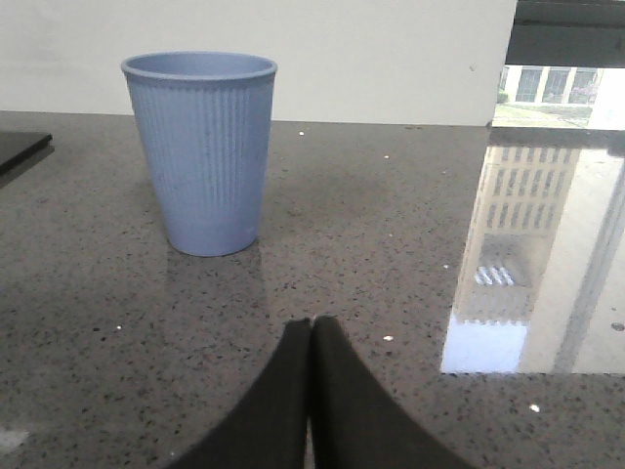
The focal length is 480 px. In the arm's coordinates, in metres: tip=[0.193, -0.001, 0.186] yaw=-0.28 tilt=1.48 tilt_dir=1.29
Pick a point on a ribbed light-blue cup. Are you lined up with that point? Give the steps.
Ribbed light-blue cup: pixel (203, 150)
Spot straight below the gripper: below the picture
Gap right in the picture ≈ -0.055 m
Gap up in the picture ≈ 0.149 m
Picture right, in the arm's axes = (cos(yaw), sin(yaw)) = (cos(-0.28), sin(-0.28)) = (0.961, -0.276)
Picture up, in the arm's axes = (-sin(yaw), cos(yaw)) = (0.276, 0.961)
Move = gap right × picture right + gap up × picture up = -0.055 × (0.961, -0.276) + 0.149 × (0.276, 0.961) = (-0.012, 0.158) m
Goal = tip + move = (0.193, -0.001) + (-0.012, 0.158) = (0.181, 0.157) m
Length of the move = √((-0.012)² + 0.158²) = 0.158 m
Lined up (within 0.02 m)? 0.158 ≥ 0.02, so no
